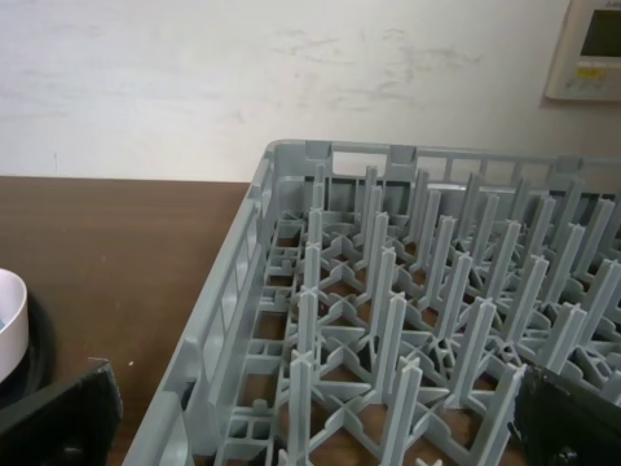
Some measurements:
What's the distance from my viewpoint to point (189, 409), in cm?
About 19.0 centimeters
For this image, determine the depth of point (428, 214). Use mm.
About 444 millimeters
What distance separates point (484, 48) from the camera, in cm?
About 53.8 centimeters
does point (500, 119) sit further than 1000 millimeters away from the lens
Nope
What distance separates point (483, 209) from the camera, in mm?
About 470 millimeters
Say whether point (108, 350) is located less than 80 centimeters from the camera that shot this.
Yep
